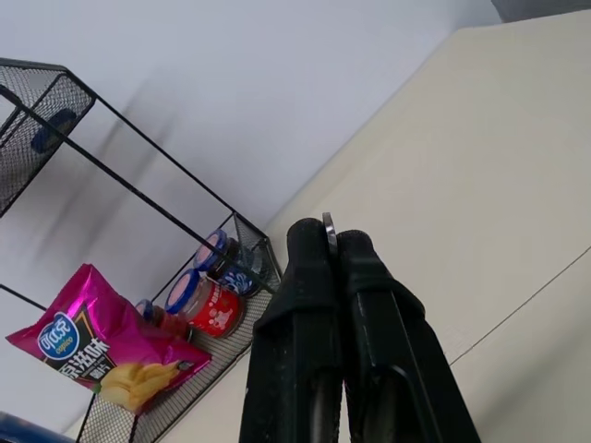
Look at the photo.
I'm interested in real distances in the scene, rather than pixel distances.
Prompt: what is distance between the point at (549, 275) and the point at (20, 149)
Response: About 426 mm

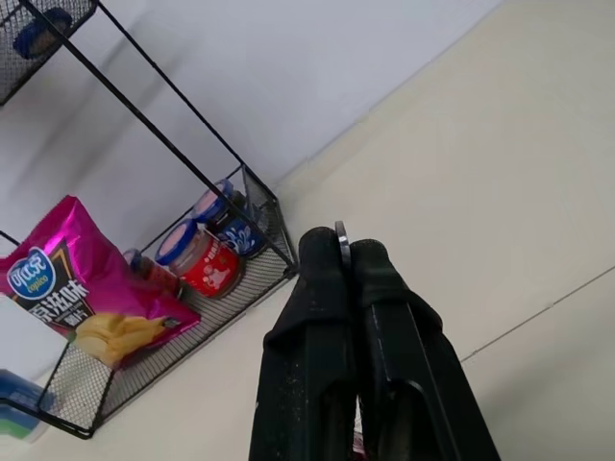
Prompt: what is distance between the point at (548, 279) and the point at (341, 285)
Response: About 181 mm

